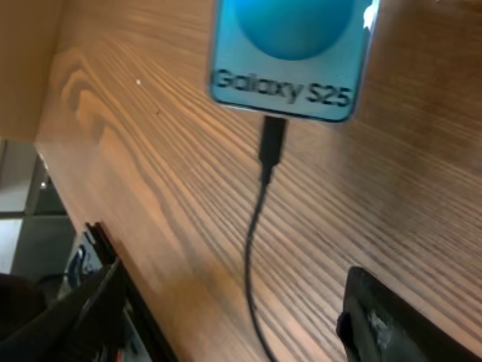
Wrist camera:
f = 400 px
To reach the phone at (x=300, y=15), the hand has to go right.
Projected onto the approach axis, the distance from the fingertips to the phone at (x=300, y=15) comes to 4.3 in.
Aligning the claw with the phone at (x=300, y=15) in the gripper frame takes 1.1 in right and 1.9 in up.
